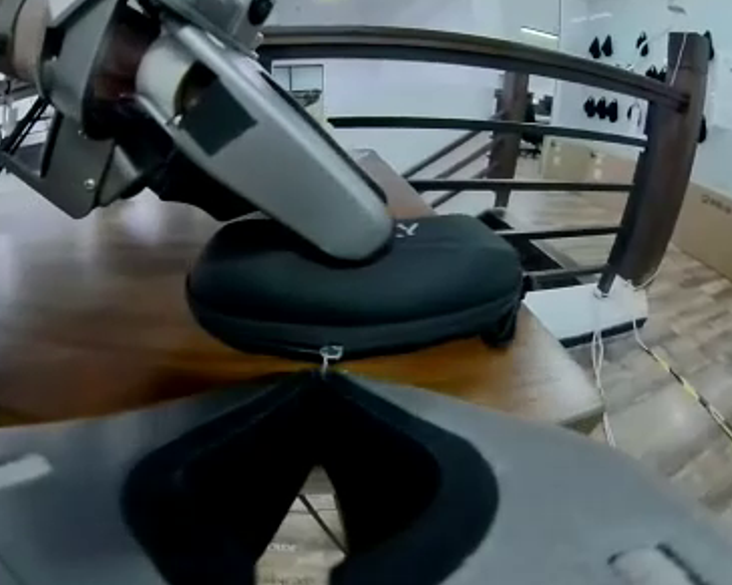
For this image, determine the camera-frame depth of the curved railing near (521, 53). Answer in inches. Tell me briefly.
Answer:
Looks like 24.8 inches.
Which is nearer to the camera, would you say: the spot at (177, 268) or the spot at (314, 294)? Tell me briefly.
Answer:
The spot at (314, 294), it seems.
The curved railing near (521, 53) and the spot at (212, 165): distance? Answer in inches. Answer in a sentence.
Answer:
I'd say 37.2 inches.
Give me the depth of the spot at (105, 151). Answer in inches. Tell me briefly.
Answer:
3.4 inches or so.
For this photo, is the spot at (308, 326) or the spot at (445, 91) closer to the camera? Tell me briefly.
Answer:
the spot at (308, 326)
